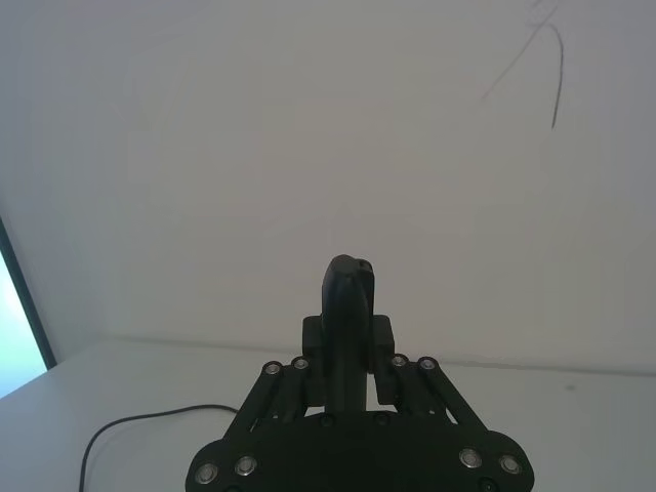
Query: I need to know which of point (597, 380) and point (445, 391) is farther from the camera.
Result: Point (597, 380) is deeper.
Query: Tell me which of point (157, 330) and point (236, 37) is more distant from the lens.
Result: It would be point (157, 330).
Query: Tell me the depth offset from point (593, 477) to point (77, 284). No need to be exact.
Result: The gap is 39 cm.
